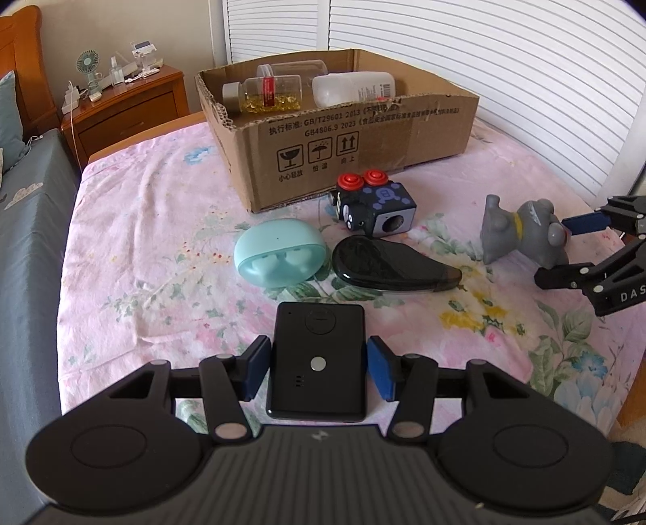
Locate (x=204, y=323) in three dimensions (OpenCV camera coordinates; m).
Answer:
(-0.070, 0.032, 0.172)

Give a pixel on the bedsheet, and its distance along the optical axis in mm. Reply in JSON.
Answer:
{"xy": [141, 242], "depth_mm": 212}

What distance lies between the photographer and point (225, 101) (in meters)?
0.292

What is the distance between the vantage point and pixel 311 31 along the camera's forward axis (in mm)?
682

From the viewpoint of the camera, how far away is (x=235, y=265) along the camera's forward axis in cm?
19.8

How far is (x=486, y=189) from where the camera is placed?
0.261 metres

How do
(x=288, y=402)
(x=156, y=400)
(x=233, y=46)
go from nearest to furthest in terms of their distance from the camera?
(x=156, y=400) < (x=288, y=402) < (x=233, y=46)

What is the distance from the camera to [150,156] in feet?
0.968

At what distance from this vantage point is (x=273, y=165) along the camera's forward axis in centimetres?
20.1

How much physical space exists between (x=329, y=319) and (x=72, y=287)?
8.11 inches

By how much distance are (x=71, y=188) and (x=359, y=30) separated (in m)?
0.913

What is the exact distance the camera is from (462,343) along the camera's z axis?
0.537ft

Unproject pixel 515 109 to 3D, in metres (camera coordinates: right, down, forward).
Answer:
(0.357, -0.294, 0.402)

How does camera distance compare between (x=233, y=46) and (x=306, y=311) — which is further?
(x=233, y=46)

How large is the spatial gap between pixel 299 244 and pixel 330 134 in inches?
3.45

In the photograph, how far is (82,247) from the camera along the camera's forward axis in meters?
0.210

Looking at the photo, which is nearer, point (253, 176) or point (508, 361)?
point (508, 361)

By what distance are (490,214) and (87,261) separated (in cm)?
31.7
